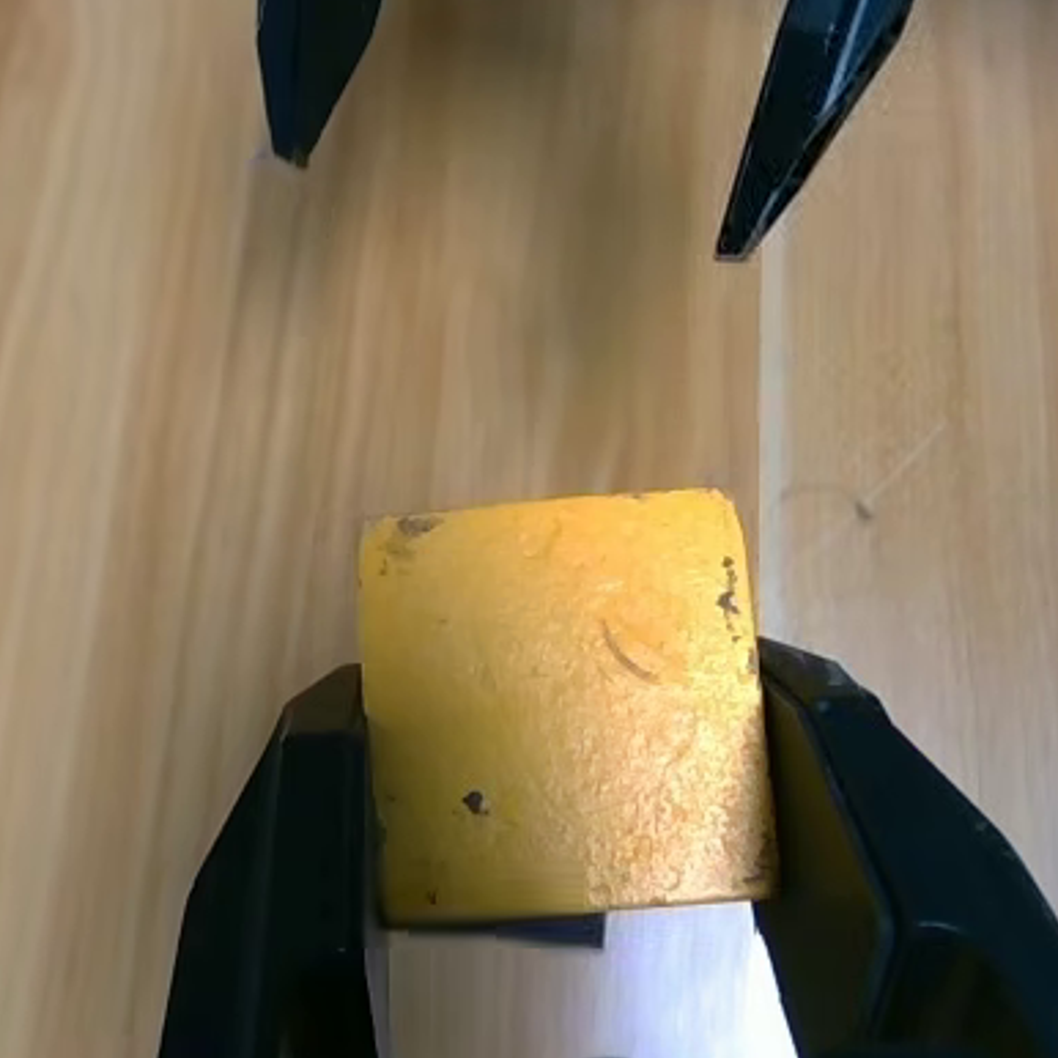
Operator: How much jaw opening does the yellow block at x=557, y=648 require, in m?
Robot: 0.039 m, roughly.
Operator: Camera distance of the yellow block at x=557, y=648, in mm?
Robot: That's 109 mm.
